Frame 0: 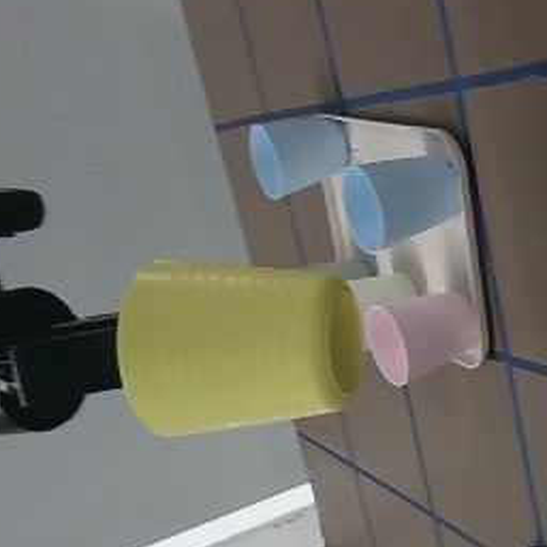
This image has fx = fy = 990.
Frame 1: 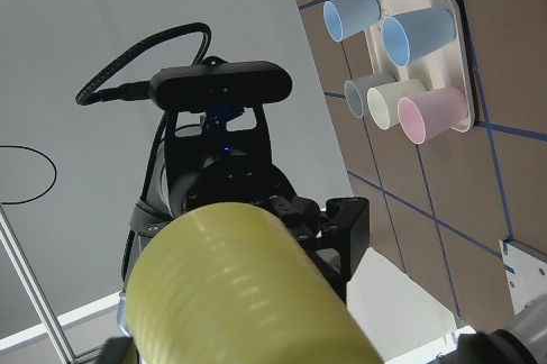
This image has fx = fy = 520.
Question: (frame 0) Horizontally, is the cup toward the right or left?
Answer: right

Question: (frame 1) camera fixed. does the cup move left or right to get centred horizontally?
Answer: left

